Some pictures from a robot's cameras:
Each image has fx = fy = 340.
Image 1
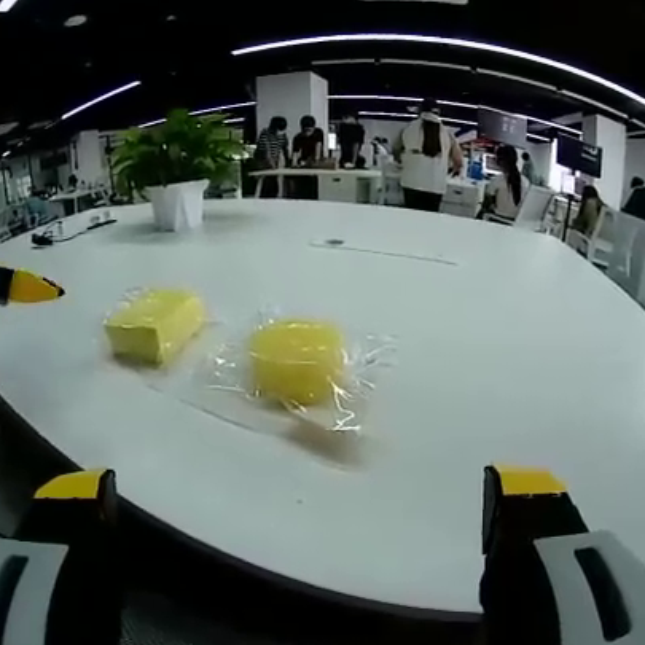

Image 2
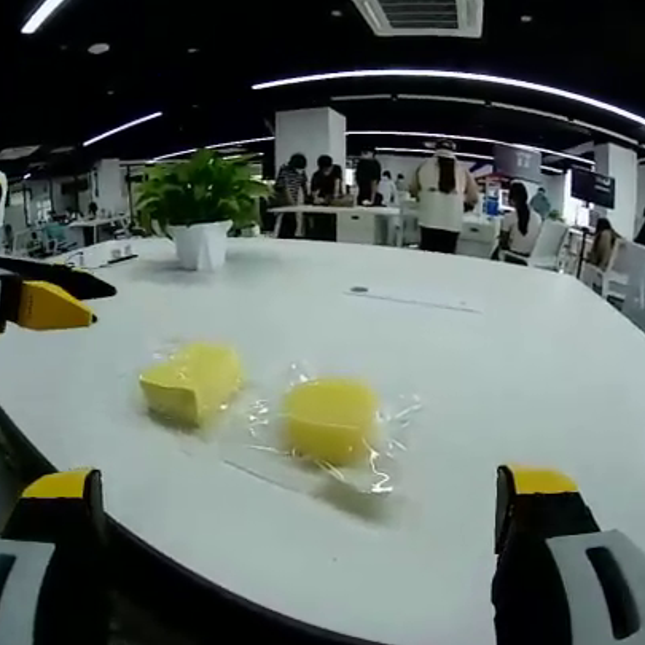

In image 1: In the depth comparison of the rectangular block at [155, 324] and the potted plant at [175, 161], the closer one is the rectangular block.
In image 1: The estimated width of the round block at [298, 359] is 0.071 metres.
